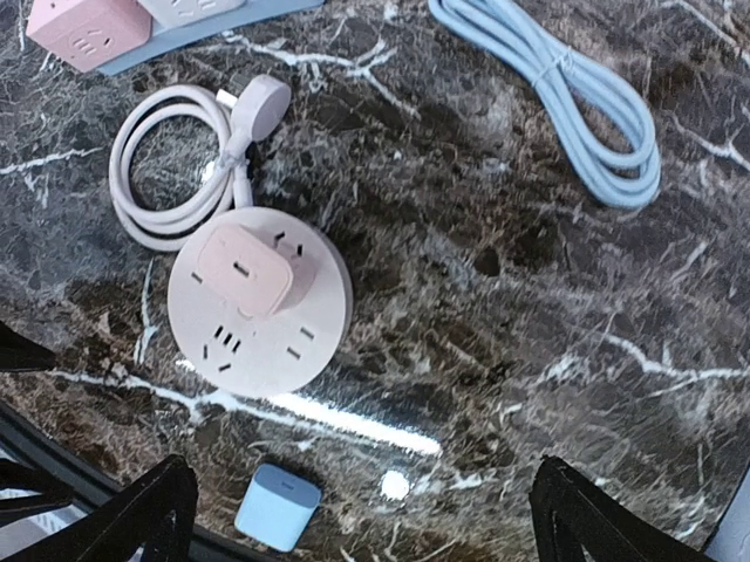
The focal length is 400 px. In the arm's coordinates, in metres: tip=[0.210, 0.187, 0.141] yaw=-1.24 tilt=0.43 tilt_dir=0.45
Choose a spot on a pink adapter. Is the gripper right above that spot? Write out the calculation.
Pink adapter: pixel (87, 32)
Going straight down, the gripper lands at: (379, 368)
Error right in the image ≈ -0.167 m
Error up in the image ≈ 0.200 m
Image right, in the arm's axes = (cos(yaw), sin(yaw)) = (cos(-1.24), sin(-1.24)) = (0.325, -0.946)
Image up, in the arm's axes = (-sin(yaw), cos(yaw)) = (0.946, 0.325)
Move = error right · image right + error up · image up = -0.167 · (0.325, -0.946) + 0.200 · (0.946, 0.325) = (0.135, 0.223) m
Goal = tip + move = (0.210, 0.187) + (0.135, 0.223) = (0.345, 0.410) m
Length of the move = √(0.135² + 0.223²) = 0.261 m
Lined up (within 0.02 m)? 0.261 ≥ 0.02, so no
